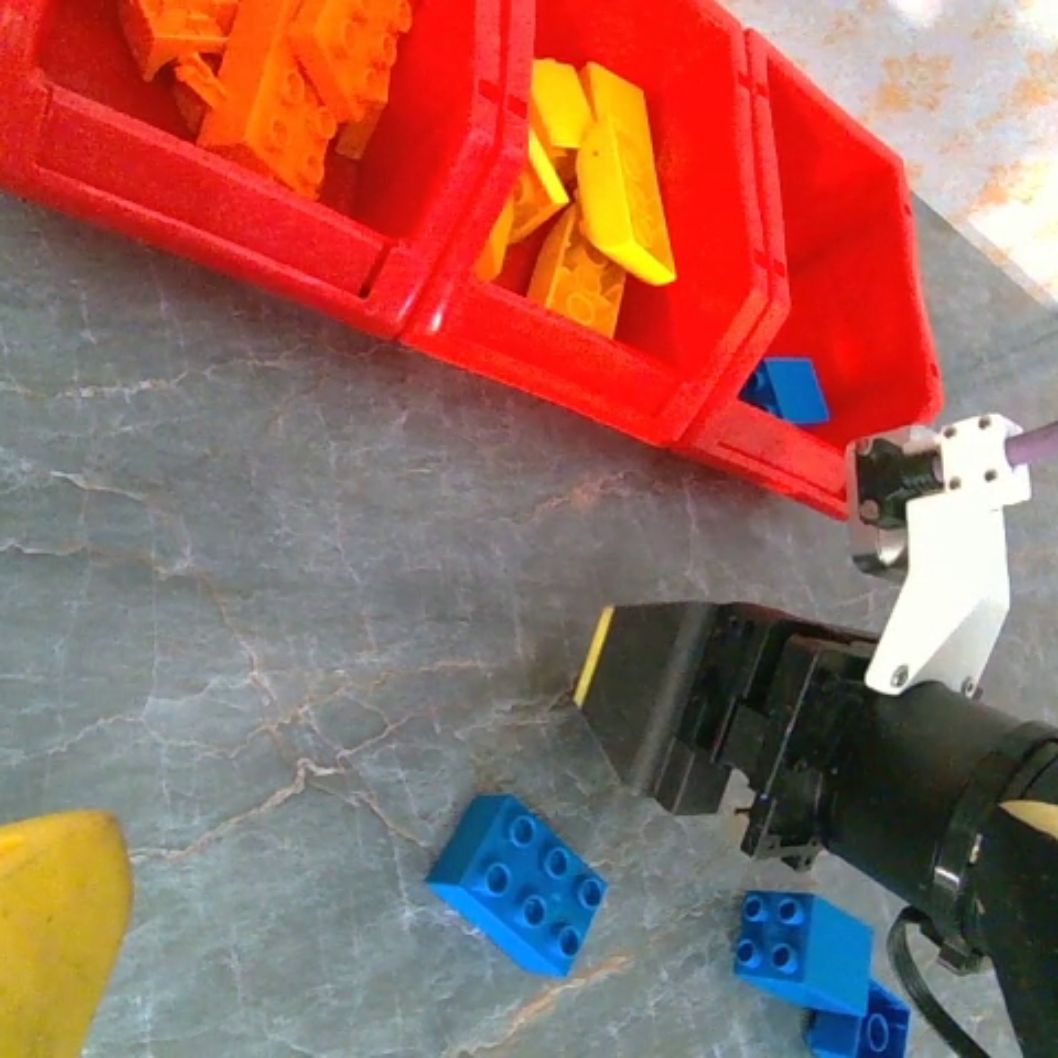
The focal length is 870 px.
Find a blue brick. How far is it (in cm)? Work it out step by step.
Location: (505, 871)
Opposite edges: (456, 828), (585, 939)
Span in pixels = √((585 - 456)² + (939 - 828)²) = 170 px
True span ≈ 5.1 cm
Depth = focal length × true span / span in pixels = 870 × 5.1 / 170 = 26.1 cm
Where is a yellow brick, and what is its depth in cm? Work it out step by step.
Location: (578, 281)
Opposite edges: (543, 247), (622, 286)
Span in pixels = √((622 - 543)² + (286 - 247)²) = 88 px
True span ≈ 3.5 cm
Depth = focal length × true span / span in pixels = 870 × 3.5 / 88 = 34.6 cm
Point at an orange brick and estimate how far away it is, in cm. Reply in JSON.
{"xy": [342, 38], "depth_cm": 25.0}
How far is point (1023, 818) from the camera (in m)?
0.084
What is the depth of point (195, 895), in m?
0.219
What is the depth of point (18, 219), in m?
0.236
